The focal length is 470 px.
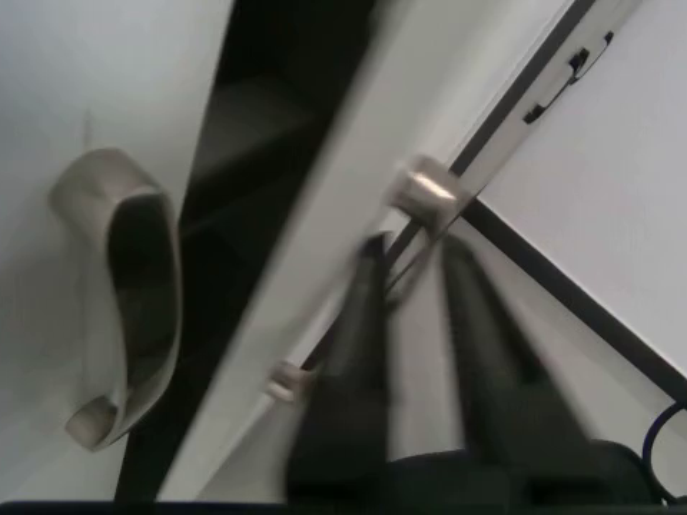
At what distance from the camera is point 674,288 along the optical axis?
1115mm

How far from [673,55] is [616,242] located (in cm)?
45.2

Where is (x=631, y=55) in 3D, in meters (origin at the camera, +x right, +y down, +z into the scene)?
(0.664, -0.468, 1.020)

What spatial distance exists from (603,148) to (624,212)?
0.614 ft

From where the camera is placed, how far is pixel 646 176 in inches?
43.60

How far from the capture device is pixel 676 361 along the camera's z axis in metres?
1.125

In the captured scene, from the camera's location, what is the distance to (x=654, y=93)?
1035mm

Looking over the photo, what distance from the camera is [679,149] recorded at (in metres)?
1.047

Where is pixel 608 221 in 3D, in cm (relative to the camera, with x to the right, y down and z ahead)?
(69.6, -9.6, 116.8)

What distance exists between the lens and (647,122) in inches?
41.83

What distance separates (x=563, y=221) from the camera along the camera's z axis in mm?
1111

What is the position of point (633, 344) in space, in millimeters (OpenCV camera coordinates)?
(721, 216, 1097)

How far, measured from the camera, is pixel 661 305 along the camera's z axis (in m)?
1.114

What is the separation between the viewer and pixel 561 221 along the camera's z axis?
111.0 centimetres
